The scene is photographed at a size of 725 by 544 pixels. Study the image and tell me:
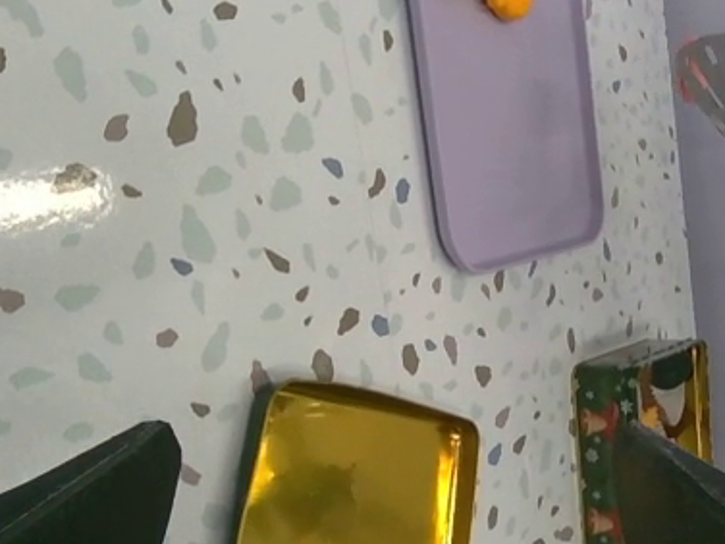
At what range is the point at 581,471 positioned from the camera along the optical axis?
58.6 cm

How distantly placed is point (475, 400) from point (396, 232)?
0.130m

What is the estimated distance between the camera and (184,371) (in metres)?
0.331

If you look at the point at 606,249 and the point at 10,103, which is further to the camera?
the point at 606,249

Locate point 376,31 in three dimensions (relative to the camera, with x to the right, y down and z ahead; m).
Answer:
(0.009, -0.136, 0.436)

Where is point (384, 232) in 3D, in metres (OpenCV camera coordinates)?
(0.013, -0.022, 0.431)

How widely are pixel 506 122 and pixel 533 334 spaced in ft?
0.506

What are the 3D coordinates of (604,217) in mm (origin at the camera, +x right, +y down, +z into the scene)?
(212, -48, 647)

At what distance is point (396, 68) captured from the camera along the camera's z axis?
44.7cm

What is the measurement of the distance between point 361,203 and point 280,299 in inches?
3.12

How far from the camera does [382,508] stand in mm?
414

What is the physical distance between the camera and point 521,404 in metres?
0.530

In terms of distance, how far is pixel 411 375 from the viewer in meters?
0.442

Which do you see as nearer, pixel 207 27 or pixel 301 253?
pixel 207 27

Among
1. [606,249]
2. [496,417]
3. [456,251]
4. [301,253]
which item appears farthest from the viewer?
[606,249]

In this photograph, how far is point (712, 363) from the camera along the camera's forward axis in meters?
0.835

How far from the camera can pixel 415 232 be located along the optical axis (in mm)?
452

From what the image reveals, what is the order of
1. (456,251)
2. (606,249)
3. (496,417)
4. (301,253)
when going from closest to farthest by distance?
(301,253), (456,251), (496,417), (606,249)

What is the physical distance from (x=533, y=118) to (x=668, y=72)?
31.1cm

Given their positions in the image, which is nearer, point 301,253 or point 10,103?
point 10,103

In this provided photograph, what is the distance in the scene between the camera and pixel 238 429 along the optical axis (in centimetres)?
34.9

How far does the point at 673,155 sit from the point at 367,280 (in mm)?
508

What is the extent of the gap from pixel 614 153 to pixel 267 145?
1.328 ft
